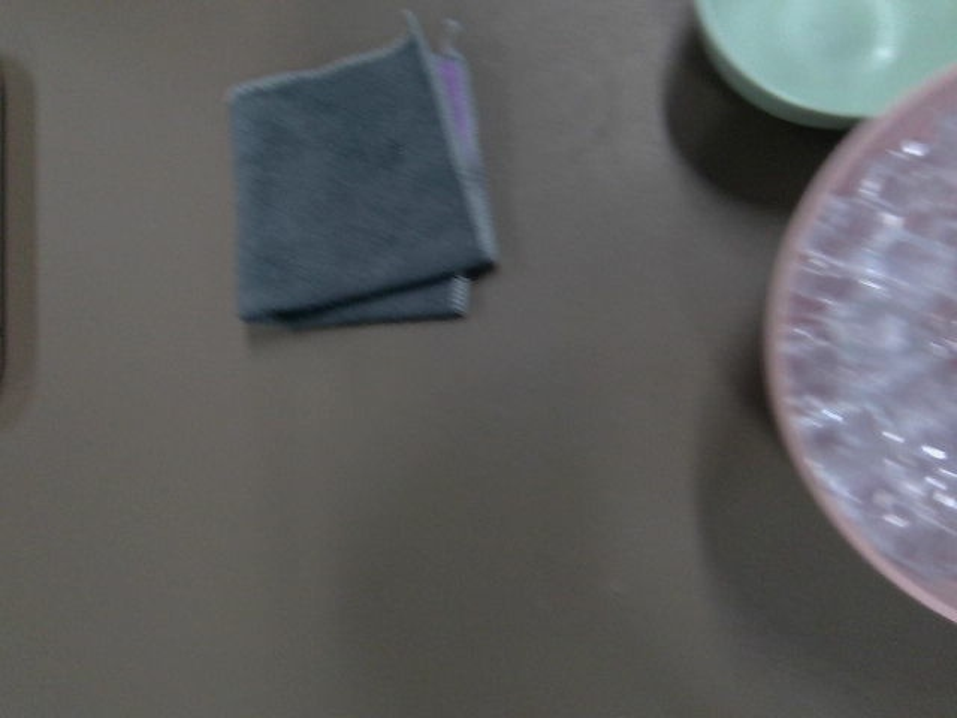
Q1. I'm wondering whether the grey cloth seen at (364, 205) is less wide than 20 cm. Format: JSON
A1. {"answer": true}

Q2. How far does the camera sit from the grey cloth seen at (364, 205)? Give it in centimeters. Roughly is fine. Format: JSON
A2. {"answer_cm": 34}

